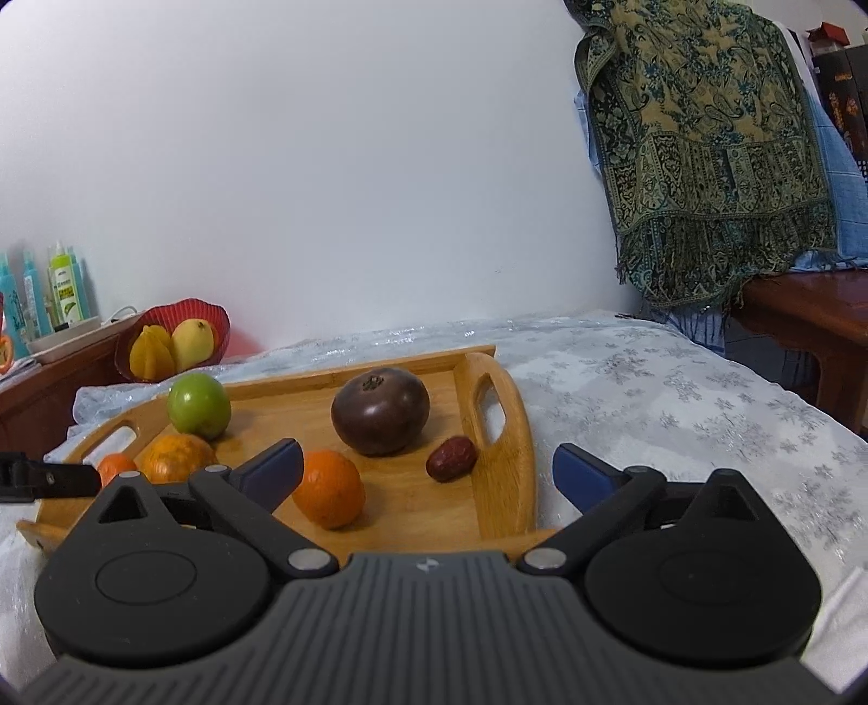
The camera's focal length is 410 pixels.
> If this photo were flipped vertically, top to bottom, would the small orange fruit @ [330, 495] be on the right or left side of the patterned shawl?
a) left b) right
a
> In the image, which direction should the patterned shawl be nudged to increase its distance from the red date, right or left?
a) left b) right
b
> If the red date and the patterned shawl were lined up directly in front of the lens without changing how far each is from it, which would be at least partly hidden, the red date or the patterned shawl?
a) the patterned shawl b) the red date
a
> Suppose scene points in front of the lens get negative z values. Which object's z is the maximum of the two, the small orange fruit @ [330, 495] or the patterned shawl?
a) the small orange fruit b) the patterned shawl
a
